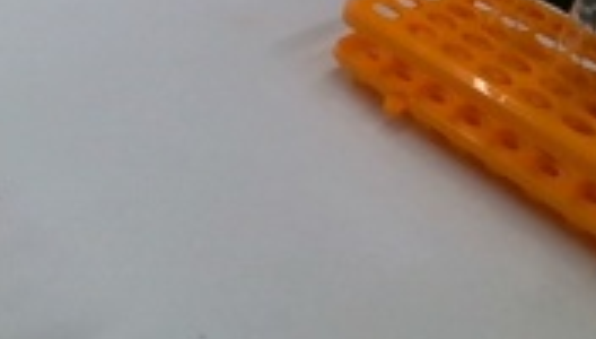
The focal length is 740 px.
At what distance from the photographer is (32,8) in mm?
409

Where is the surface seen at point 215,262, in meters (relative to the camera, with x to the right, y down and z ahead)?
(-0.035, 0.038, 0.310)

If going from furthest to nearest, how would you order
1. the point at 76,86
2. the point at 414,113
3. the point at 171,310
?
the point at 414,113 → the point at 76,86 → the point at 171,310

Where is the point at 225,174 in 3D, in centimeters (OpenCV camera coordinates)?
(-3.5, 0.2, 35.2)

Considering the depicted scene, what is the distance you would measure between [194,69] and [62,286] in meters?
0.167

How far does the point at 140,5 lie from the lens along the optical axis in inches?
17.42

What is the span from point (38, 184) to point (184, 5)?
187mm

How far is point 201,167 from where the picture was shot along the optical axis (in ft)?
1.148

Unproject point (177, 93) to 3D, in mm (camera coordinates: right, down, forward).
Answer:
(-64, -41, 387)

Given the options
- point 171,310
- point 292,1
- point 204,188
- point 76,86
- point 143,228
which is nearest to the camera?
point 171,310

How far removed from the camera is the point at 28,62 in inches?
14.60

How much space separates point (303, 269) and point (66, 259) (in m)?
0.100

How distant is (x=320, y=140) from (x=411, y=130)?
0.190 feet

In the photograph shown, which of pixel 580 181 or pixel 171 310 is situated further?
pixel 580 181

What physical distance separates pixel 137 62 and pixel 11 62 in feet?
0.225

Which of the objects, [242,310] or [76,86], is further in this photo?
[76,86]

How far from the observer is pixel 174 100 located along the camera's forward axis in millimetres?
382

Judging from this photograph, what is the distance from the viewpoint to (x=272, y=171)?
364 mm

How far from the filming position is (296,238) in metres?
0.335

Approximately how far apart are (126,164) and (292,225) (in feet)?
0.266

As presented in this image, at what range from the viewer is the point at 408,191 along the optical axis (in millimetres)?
381

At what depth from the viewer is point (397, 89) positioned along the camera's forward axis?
1.343 ft

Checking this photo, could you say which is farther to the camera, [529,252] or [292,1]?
[292,1]
